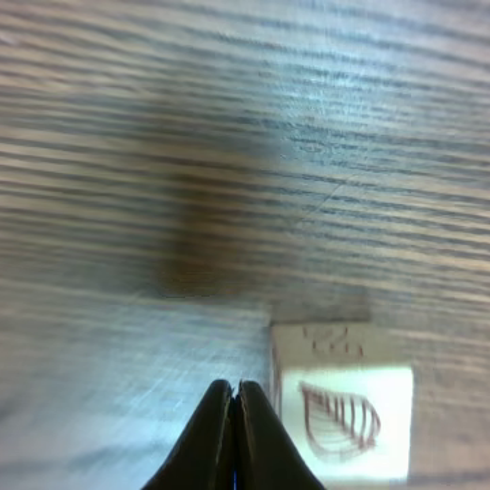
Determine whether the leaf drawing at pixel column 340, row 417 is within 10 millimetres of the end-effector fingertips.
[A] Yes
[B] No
B
